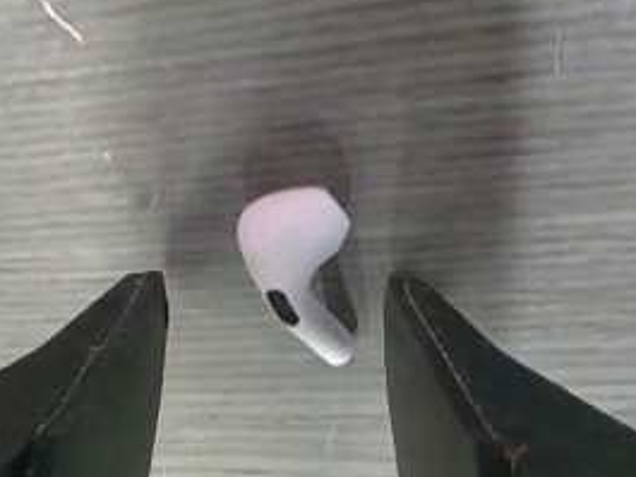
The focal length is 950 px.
### Camera distance of point <445, 377>, in inches? Roughly is fine.
4 in

### How far apart are point <320, 403> and point <498, 430> in real space, point to point, in inches? Roughly is fine.
3 in

### Would you say point <207, 53> is behind point <320, 403>, depth-wise, from the camera's view? Return a boolean.
False

### Is the gap between the camera and point <404, 65> smaller than 10 in? Return a boolean.
True

### How much distance separates the camera from point <18, 461>, in inches? Roughly is fine.
3 in

